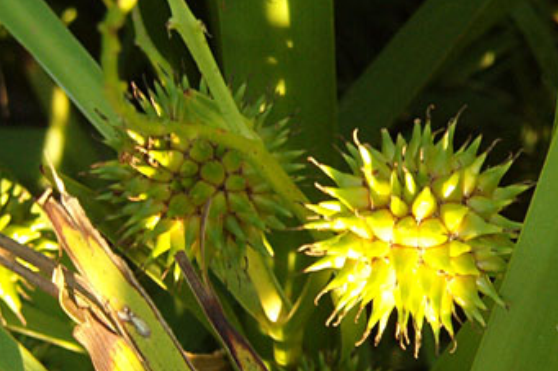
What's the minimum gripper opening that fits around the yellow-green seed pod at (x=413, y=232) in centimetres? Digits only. 2.2
